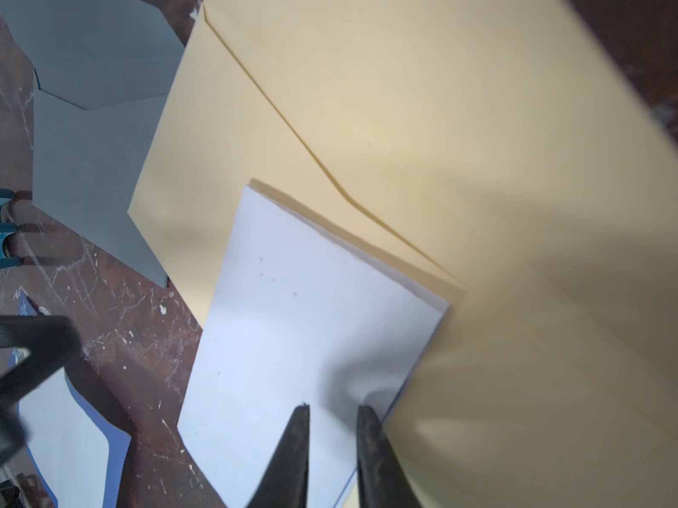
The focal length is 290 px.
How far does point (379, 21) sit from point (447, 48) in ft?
0.075

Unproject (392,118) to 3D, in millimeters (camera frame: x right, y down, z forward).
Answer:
(16, -38, 87)

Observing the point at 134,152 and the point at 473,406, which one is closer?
the point at 473,406

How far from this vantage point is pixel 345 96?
3.67 inches

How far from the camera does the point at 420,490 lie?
0.089 m

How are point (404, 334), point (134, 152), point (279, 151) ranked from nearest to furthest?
point (404, 334)
point (279, 151)
point (134, 152)

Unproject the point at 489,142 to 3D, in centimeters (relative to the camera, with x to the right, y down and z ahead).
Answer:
(3.9, -2.7, 7.6)

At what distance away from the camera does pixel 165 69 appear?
0.141 m

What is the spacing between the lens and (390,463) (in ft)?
0.224

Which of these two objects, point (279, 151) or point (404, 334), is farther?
point (279, 151)

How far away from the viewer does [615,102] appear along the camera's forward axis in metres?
0.064

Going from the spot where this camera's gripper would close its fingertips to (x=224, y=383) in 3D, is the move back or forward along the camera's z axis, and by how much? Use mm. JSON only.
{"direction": "forward", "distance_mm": 35}

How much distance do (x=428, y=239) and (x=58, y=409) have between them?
333 millimetres

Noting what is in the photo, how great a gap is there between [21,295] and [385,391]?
1.317 feet

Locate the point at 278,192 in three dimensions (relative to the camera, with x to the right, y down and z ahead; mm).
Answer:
(-24, -22, 110)

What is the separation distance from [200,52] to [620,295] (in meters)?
0.168

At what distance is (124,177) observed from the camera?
0.546 ft

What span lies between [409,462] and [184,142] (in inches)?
6.13

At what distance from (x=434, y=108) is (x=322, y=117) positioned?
37 millimetres

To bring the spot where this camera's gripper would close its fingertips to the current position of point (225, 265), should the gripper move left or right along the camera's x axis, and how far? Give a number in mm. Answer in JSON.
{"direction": "left", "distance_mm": 48}

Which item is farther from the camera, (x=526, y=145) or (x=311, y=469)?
(x=311, y=469)

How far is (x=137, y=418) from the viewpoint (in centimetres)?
17.8

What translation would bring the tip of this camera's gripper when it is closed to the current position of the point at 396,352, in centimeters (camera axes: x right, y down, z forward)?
(2.0, -2.3, -0.6)

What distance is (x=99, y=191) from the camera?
184mm

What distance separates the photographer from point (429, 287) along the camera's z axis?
85 millimetres

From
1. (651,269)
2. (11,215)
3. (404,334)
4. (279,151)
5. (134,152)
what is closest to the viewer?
(651,269)

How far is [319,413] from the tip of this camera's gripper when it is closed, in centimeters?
1.2
